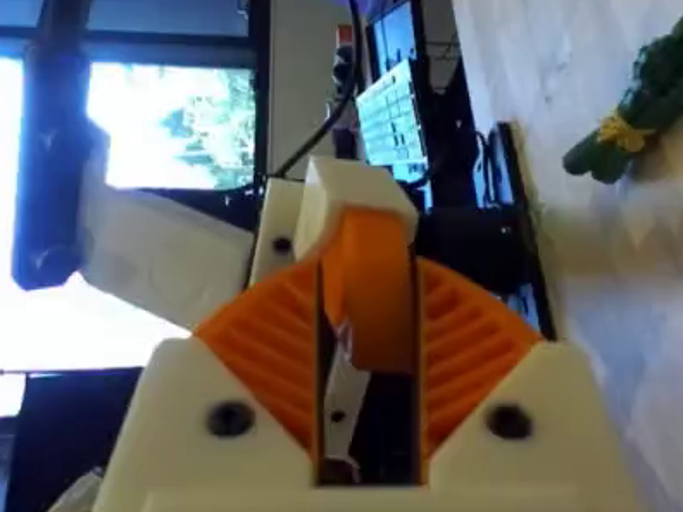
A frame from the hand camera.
In this image, the depth of the spot at (250,118) is roughly 3.03m.
Between the vegetable at (656,99) and the spot at (114,4), the one that lies farther from the camera is the spot at (114,4).
Measured point to point, the spot at (673,7) and the vegetable at (656,99) are 0.05m apart.
Comparing how far the spot at (673,7) and the spot at (107,43) are from the camera, the farther is the spot at (107,43).
The distance between the lens and the spot at (290,250) is 0.26m.
